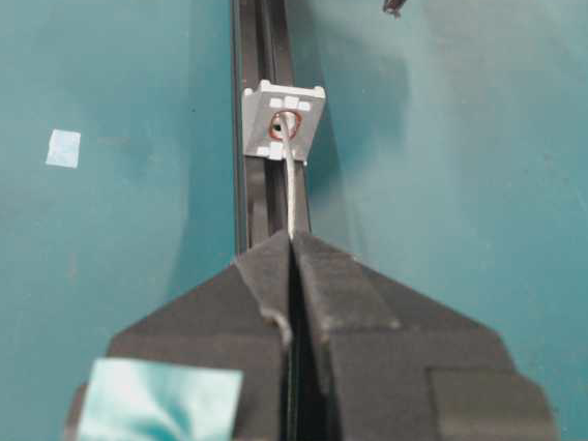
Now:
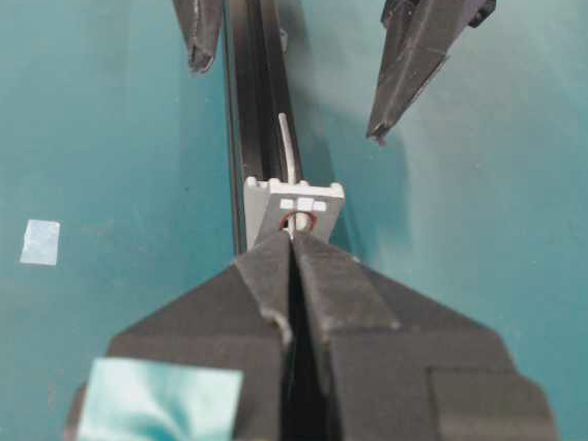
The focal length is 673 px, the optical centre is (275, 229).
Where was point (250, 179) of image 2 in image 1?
[247, 90]
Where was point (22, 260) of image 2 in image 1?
[47, 162]
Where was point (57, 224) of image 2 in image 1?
[78, 134]
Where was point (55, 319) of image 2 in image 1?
[75, 211]
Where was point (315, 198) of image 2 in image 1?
[300, 97]
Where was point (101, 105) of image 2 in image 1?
[118, 35]
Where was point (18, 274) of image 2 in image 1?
[43, 174]
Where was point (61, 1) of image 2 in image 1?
out of view
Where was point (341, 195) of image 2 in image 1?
[322, 95]
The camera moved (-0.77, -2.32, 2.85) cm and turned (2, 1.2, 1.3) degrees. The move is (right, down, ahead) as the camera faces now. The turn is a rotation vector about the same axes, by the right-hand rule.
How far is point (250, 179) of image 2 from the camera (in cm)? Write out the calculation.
In image 1: (247, 90)
Lens distortion: small
Without the rotation = (247, 90) rotated by (-2, -1.2, -1.3) degrees = (230, 115)
Shift in y = 115 - 179 = -64 px
Pixels from centre = 115 - 229 = -114 px
Depth = (focal length * move down - pixels from centre * move ahead) / shift = (673 * (-2.32) - (-114) * 2.85) / (-64) = (-1561.36 - (-324.9)) / (-64) = -1236.46 / (-64) = 19.3 cm
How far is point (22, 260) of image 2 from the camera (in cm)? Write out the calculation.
In image 1: (47, 162)
Lens distortion: small
Without the rotation = (47, 162) rotated by (-2, -1.2, -1.3) degrees = (31, 191)
Shift in y = 191 - 260 = -69 px
Pixels from centre = 191 - 229 = -38 px
Depth = (focal length * move down - pixels from centre * move ahead) / shift = (673 * (-2.32) - (-38) * 2.85) / (-69) = (-1561.36 - (-108.3)) / (-69) = -1453.06 / (-69) = 21.1 cm
